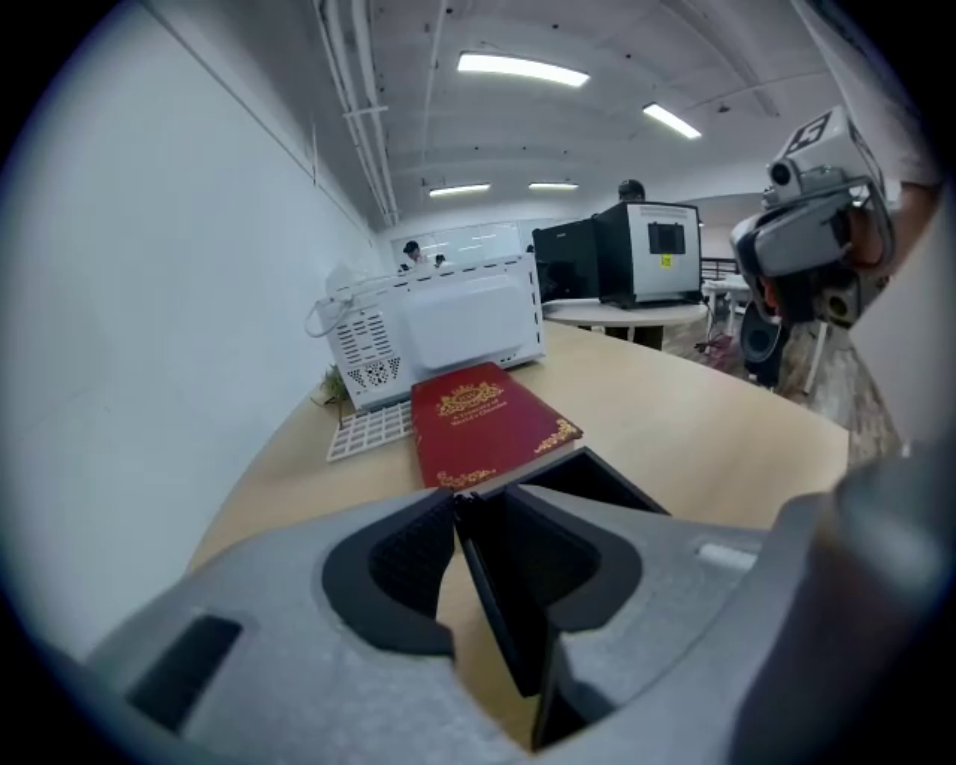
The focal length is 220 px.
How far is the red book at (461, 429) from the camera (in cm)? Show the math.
Real size: about 18.0 cm
Endpoints: (416, 447), (541, 399)
Apparent size = sqrt((541 - 416)^2 + (447 - 399)^2) = 134 px
Depth = focal length * real size / apparent size = 220 * 18.0 / 134 = 29.6 cm
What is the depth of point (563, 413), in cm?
35.9
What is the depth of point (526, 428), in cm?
26.3
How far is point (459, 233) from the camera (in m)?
4.63
